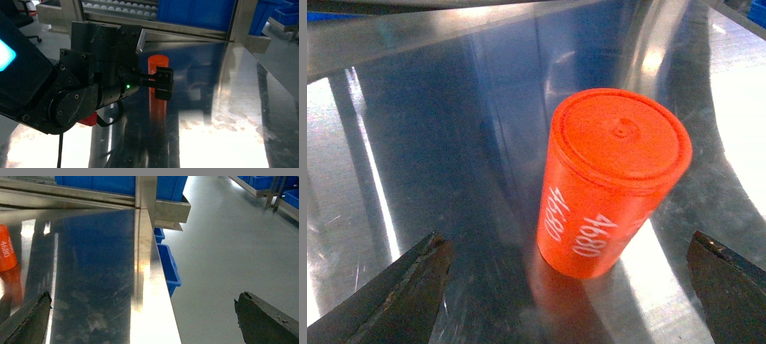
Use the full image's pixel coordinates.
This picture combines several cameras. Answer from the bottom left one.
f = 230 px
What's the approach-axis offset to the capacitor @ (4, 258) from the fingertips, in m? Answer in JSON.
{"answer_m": 0.297}
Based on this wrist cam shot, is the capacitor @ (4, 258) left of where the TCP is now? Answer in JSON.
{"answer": true}
